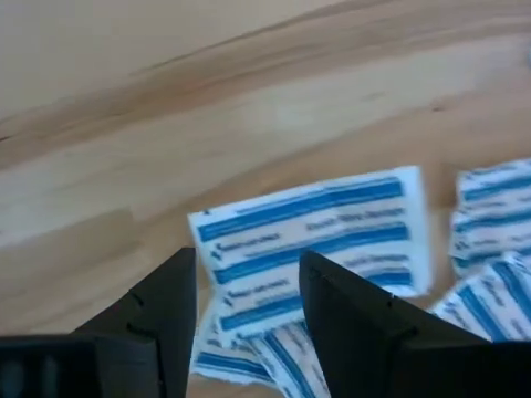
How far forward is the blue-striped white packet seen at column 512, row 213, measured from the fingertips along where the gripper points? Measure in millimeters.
38 millimeters
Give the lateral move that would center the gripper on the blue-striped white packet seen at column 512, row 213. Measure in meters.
right: 0.11 meters
